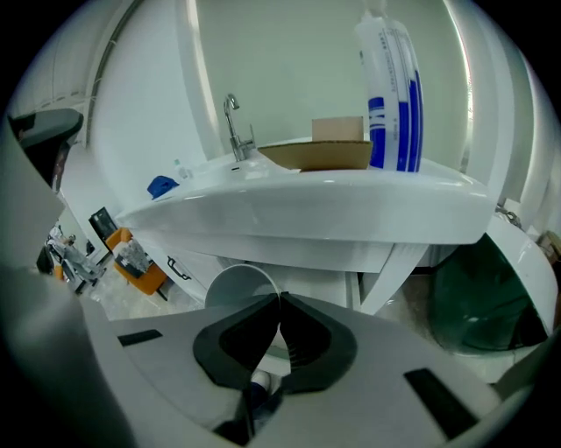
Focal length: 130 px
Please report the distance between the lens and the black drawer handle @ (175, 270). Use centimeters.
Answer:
41.5 cm
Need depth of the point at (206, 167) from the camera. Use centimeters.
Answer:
64.3 cm
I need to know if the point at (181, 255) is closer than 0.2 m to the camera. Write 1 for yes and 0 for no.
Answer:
0
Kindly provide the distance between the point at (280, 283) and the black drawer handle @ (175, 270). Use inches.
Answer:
16.3 in
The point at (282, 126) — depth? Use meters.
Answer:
0.583 m
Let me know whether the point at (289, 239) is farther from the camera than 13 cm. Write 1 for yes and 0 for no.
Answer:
1
